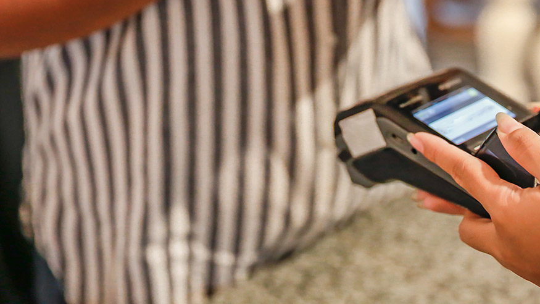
the card payment terminal depth from viewpoint: 582 millimetres
straight-line distance the card payment terminal @ column 459, row 126 to the terminal screen @ column 460, row 114: 13 millimetres
camera range to the terminal screen @ column 460, row 114: 594 millimetres
range to pixel column 320, row 198: 723 millimetres
pixel column 163, row 55 z-depth: 664 millimetres
